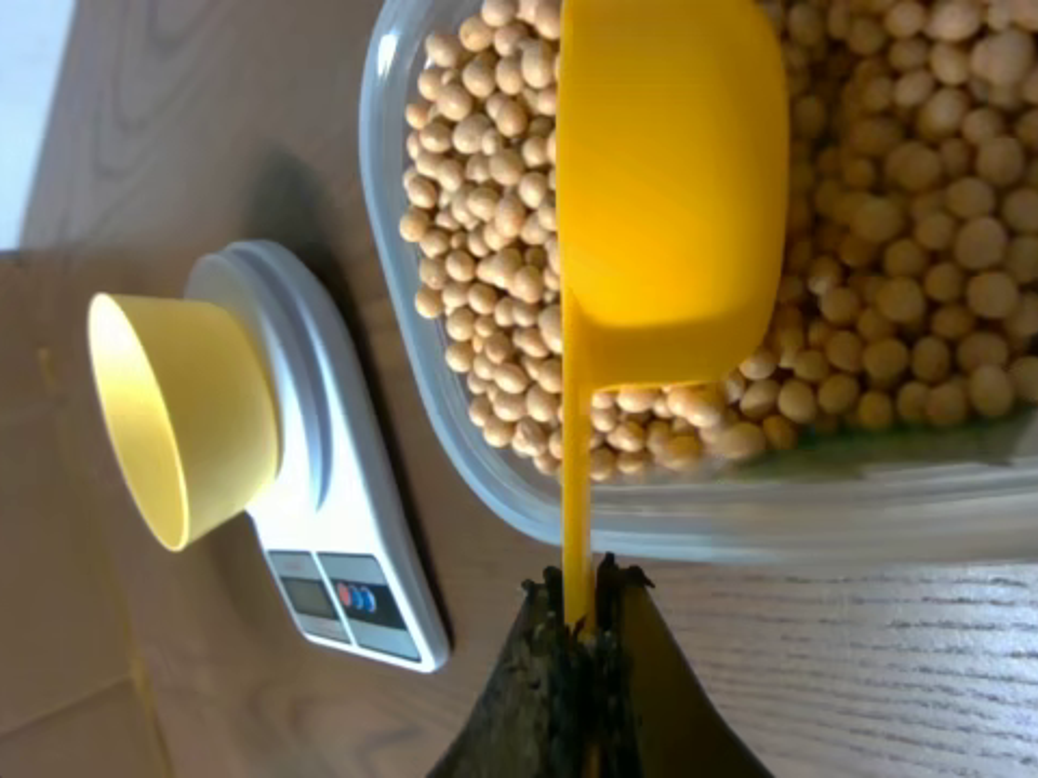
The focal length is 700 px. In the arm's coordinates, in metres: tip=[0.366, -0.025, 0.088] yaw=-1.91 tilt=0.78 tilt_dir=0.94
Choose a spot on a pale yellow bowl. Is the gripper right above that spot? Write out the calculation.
Pale yellow bowl: at (180, 379)
Spot straight below the gripper: (705, 558)
Offset right in the image ≈ -0.237 m
Offset up in the image ≈ -0.004 m
Image right, in the arm's axes = (cos(yaw), sin(yaw)) = (cos(-1.91), sin(-1.91)) = (-0.333, -0.943)
Image up, in the arm's axes = (-sin(yaw), cos(yaw)) = (0.943, -0.333)
Move = offset right × image right + offset up × image up = -0.237 × (-0.333, -0.943) + (-0.004) × (0.943, -0.333) = (0.075, 0.225) m
Goal = tip + move = (0.366, -0.025) + (0.075, 0.225) = (0.441, 0.200) m
Length of the move = √(0.075² + 0.225²) = 0.237 m
Lined up (within 0.02 m)? 0.237 ≥ 0.02, so no
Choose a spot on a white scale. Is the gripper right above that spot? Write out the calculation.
White scale: at (325, 515)
Spot straight below the gripper: (705, 558)
Offset right in the image ≈ -0.243 m
Offset up in the image ≈ -0.081 m, ignoring height (the point only appears above the landing spot because of the viewpoint)
Image right, in the arm's axes = (cos(yaw), sin(yaw)) = (cos(-1.91), sin(-1.91)) = (-0.333, -0.943)
Image up, in the arm's axes = (-sin(yaw), cos(yaw)) = (0.943, -0.333)
Move = offset right × image right + offset up × image up = -0.243 × (-0.333, -0.943) + (-0.081) × (0.943, -0.333) = (0.005, 0.256) m
Goal = tip + move = (0.366, -0.025) + (0.005, 0.256) = (0.371, 0.231) m
Length of the move = √(0.005² + 0.256²) = 0.256 m
Lined up (within 0.02 m)? 0.256 ≥ 0.02, so no
